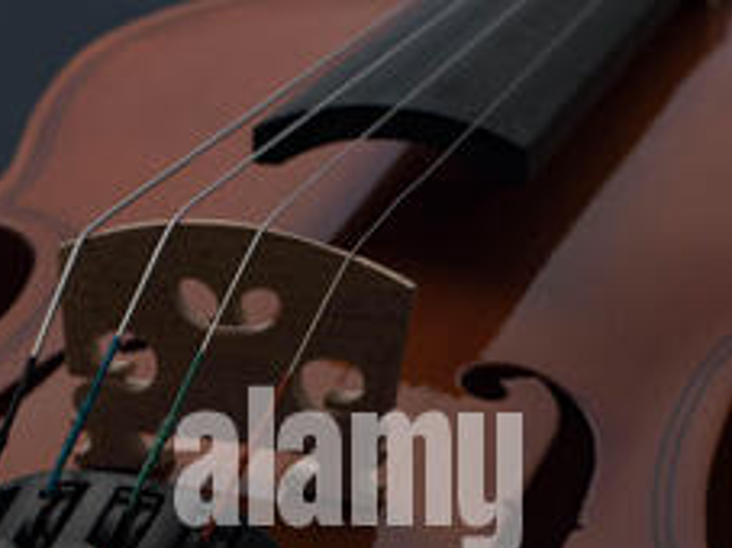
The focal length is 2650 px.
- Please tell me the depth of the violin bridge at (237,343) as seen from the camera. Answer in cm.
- about 30.9 cm
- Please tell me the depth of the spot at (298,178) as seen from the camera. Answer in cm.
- about 37.9 cm
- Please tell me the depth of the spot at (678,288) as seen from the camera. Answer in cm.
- about 36.3 cm
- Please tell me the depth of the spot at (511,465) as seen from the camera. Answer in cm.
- about 32.1 cm
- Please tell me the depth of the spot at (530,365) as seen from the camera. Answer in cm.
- about 34.1 cm
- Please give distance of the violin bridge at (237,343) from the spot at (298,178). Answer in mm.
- about 75 mm
